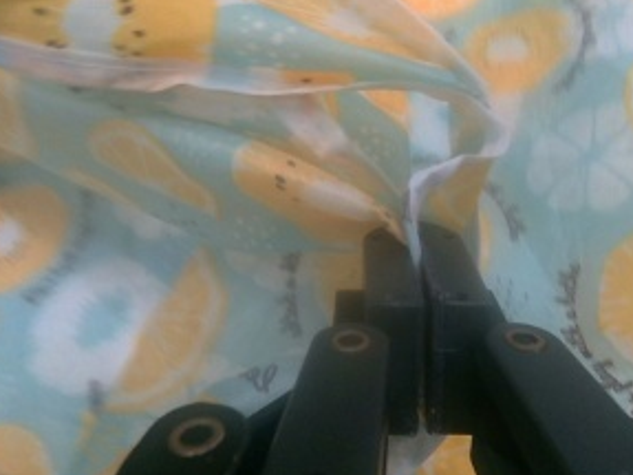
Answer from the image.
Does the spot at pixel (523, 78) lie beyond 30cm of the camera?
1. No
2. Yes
1.
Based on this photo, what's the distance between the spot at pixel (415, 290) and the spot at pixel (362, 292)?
1.1cm
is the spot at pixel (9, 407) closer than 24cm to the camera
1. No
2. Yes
2.
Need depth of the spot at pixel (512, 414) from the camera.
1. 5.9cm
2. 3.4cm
1.
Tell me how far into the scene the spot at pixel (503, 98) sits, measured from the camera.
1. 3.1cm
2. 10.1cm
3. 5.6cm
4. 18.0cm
4.
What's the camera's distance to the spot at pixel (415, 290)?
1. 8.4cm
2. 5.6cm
1.
